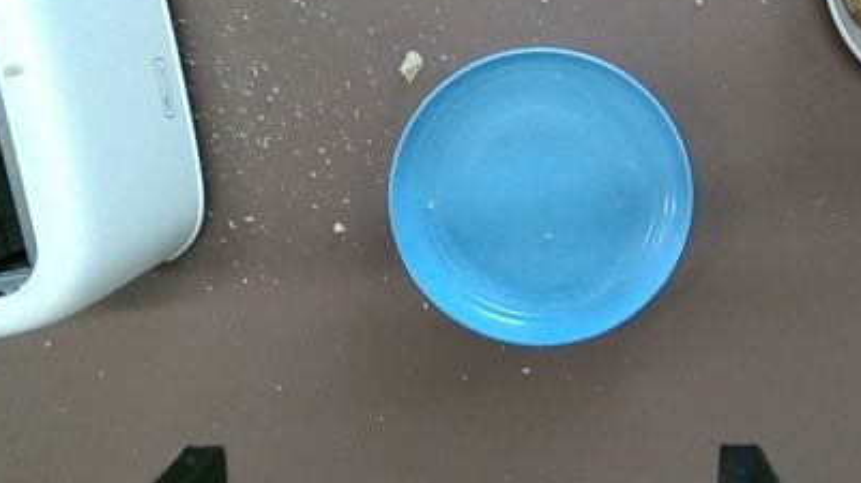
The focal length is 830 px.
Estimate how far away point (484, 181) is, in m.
0.558
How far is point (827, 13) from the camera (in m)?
0.546
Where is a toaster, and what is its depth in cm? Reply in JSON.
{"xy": [18, 20], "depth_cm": 39.1}
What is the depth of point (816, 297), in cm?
57.4
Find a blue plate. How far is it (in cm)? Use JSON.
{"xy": [537, 181], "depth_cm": 55.8}
